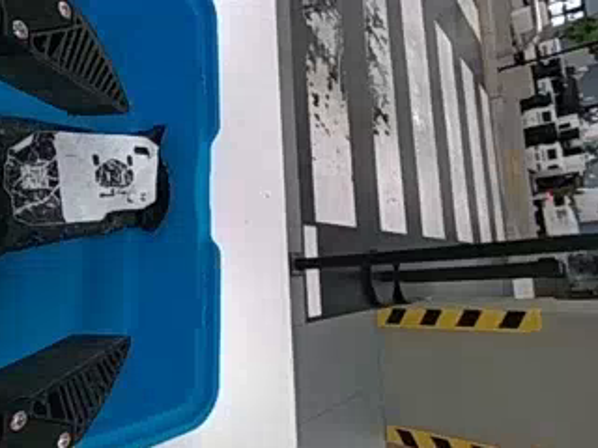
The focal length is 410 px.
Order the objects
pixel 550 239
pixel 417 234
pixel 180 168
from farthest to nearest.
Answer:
pixel 417 234 > pixel 550 239 > pixel 180 168

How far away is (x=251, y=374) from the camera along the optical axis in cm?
40.2

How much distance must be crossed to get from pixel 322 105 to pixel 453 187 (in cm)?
223.8

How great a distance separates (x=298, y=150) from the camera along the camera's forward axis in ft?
6.120

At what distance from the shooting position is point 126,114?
0.311m

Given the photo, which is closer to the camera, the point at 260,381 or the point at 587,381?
the point at 260,381

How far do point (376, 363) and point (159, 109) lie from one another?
213.8cm

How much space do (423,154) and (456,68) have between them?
74.05 inches

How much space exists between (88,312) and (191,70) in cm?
19.3

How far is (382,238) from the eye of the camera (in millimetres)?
2485

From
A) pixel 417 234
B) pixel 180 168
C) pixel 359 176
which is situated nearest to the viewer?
pixel 180 168

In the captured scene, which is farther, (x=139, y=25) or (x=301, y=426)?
(x=301, y=426)

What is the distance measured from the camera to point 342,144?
7.280 ft

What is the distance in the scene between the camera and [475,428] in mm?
1935

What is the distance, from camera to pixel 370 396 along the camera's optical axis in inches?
83.19

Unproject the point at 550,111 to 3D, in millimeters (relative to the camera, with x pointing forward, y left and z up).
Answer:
(8020, -4809, 2177)

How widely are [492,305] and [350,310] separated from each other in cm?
73.6

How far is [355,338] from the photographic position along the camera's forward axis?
2.062m

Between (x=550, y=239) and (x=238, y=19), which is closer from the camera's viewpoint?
(x=238, y=19)

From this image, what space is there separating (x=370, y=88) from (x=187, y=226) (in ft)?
8.361

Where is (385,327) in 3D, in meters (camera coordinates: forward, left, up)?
(2.245, -0.469, -0.566)

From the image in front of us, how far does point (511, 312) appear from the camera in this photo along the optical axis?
1921 mm

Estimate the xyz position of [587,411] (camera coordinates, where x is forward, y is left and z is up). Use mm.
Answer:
(1720, -1174, -768)
